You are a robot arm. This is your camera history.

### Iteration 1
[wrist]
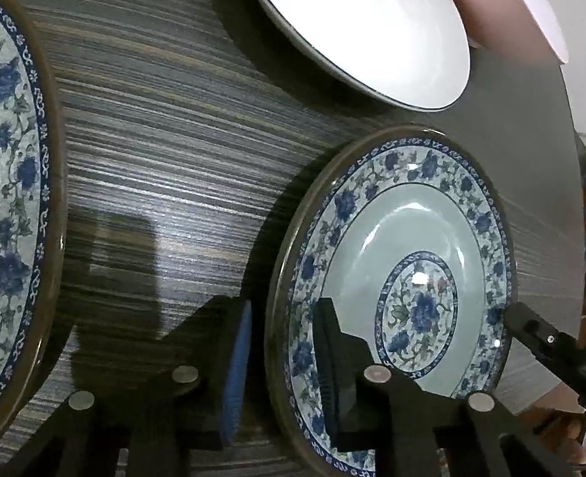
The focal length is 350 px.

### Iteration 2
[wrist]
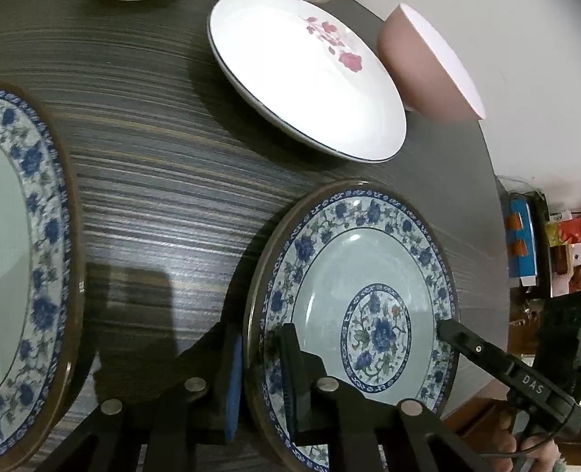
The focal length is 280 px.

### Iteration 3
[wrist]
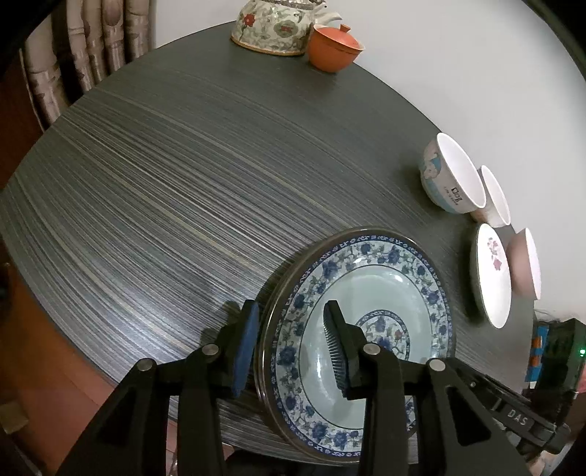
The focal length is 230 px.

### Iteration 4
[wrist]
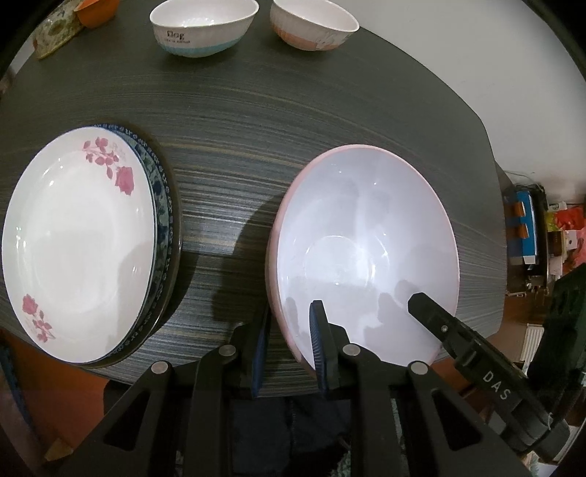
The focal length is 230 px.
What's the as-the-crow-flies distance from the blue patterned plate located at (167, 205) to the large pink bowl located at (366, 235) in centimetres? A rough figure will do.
About 16 centimeters

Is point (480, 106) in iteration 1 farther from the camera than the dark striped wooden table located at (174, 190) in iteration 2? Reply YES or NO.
YES

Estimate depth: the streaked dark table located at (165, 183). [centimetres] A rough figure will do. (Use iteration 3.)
About 16 centimeters

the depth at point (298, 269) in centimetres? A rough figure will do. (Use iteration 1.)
About 13 centimeters

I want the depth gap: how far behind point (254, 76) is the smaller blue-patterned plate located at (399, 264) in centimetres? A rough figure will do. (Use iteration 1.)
About 3 centimeters

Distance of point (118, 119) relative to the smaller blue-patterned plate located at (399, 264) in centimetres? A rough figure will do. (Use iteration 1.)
About 15 centimeters

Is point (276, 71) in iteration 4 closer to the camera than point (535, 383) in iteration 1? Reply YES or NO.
YES

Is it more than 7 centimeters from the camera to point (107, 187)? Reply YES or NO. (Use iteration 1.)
YES

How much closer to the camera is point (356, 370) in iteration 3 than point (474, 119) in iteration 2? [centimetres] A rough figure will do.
15 centimeters

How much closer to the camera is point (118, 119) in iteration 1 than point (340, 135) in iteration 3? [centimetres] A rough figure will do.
12 centimeters

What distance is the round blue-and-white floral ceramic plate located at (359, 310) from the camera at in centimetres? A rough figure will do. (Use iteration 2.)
About 17 centimeters

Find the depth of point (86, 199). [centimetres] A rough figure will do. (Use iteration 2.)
About 10 centimeters

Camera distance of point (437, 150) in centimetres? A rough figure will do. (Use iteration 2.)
About 30 centimeters

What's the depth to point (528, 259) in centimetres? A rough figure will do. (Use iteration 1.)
About 28 centimeters

